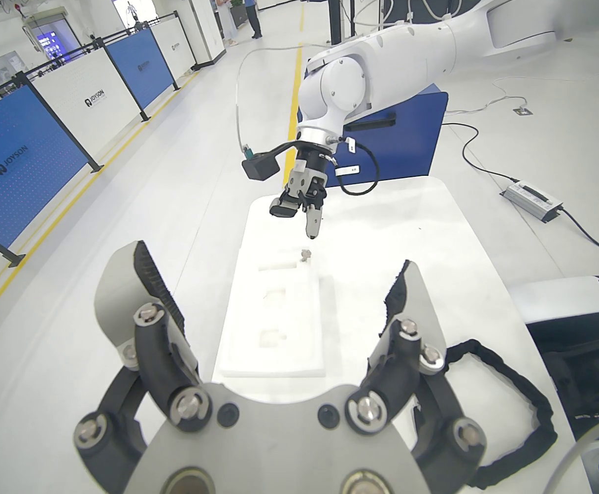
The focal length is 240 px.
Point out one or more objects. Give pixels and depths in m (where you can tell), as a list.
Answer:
- chain [516,379]
- key [303,254]: 0.568 m

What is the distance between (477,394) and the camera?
14.87 inches

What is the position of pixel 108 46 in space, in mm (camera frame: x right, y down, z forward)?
(-2710, -2874, 2921)

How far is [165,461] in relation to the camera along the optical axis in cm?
4.7

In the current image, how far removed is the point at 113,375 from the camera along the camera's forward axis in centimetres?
105.2

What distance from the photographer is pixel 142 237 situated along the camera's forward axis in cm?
172.6

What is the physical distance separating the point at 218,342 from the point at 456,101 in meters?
2.90

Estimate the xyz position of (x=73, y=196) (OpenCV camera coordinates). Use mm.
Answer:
(-2595, -583, 2407)

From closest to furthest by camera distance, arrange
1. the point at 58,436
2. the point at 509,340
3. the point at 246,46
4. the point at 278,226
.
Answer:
the point at 509,340, the point at 278,226, the point at 58,436, the point at 246,46

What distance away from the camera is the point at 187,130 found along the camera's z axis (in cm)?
296.4

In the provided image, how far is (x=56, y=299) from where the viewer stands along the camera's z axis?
56.92 inches

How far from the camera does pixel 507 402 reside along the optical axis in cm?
36.3

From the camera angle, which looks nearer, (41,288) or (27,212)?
(41,288)

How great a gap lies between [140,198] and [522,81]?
4.03m

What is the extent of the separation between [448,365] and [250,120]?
9.998ft

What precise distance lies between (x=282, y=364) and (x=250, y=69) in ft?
17.41

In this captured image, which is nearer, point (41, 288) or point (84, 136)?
point (41, 288)

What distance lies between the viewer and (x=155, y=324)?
7.4 cm
